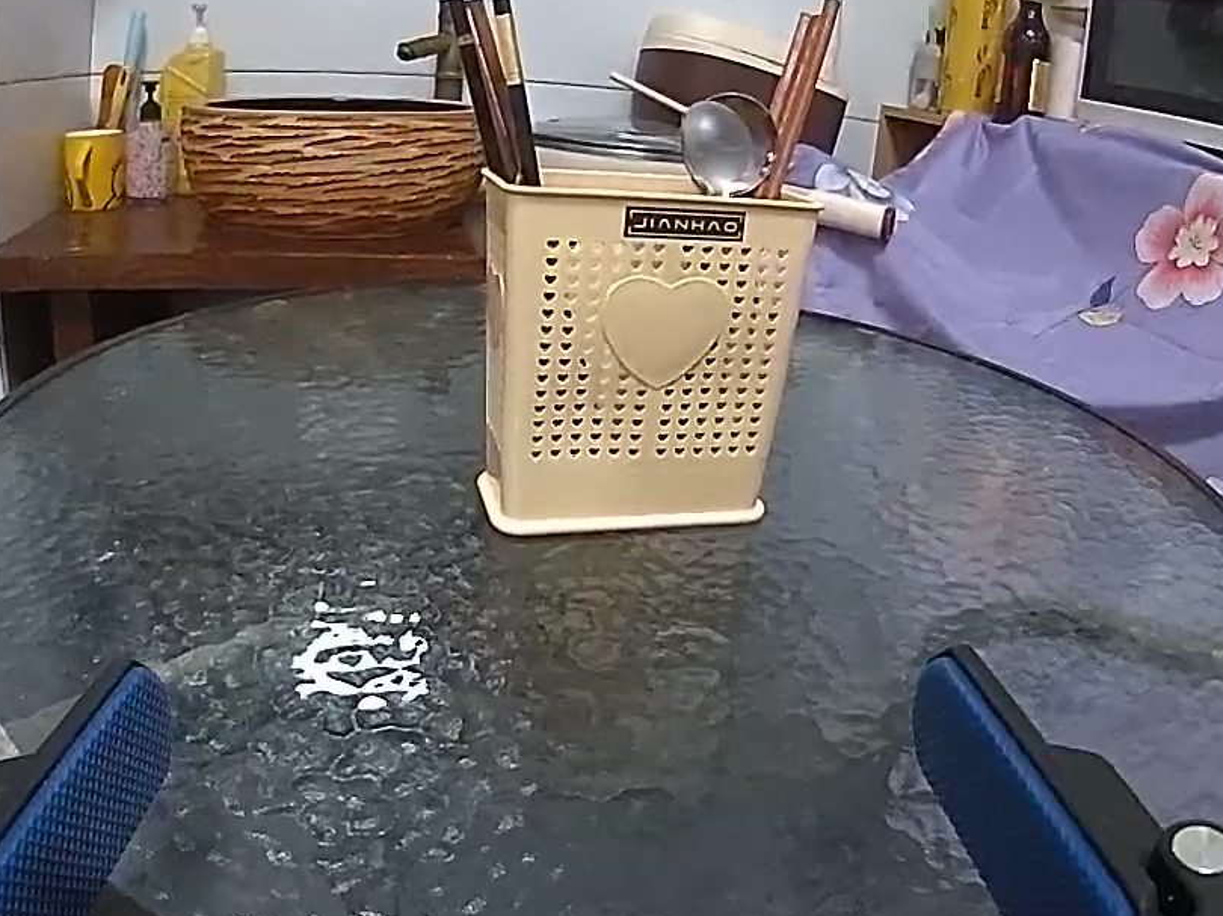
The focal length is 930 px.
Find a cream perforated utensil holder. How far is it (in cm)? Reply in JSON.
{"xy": [643, 355], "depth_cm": 40.0}
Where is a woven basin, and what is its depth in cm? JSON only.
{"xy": [329, 154], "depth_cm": 93.5}
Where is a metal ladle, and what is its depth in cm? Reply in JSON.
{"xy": [723, 142], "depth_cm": 41.7}
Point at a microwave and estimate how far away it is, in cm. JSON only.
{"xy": [1198, 39], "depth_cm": 88.0}
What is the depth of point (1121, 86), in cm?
102.8
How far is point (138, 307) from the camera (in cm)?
97.8
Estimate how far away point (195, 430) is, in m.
0.50
